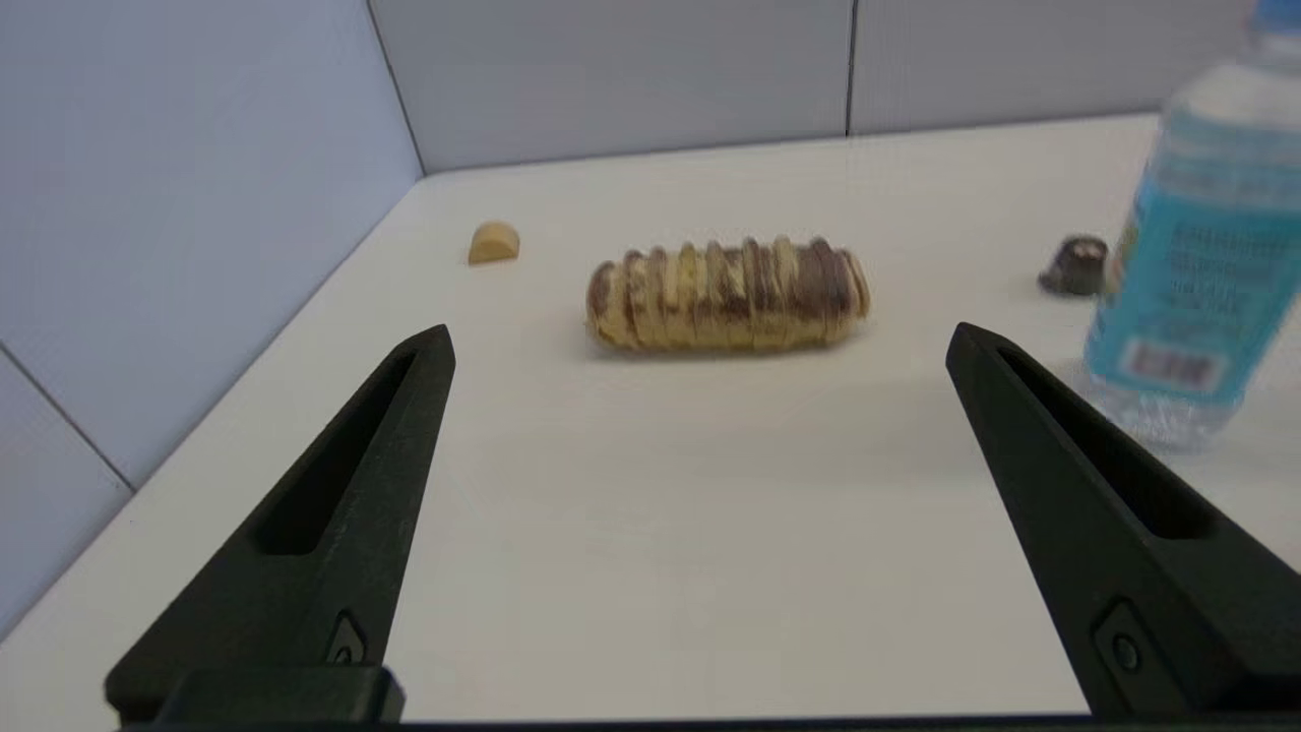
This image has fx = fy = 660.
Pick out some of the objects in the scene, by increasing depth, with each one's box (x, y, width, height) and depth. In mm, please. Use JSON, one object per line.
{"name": "clear plastic water bottle", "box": [1086, 0, 215, 447], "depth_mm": 228}
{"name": "brown ridged cylindrical object", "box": [586, 237, 284, 114], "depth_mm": 341}
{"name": "small dark brown object", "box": [1038, 235, 70, 61], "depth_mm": 354}
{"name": "small tan wooden block", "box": [469, 222, 50, 42], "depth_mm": 472}

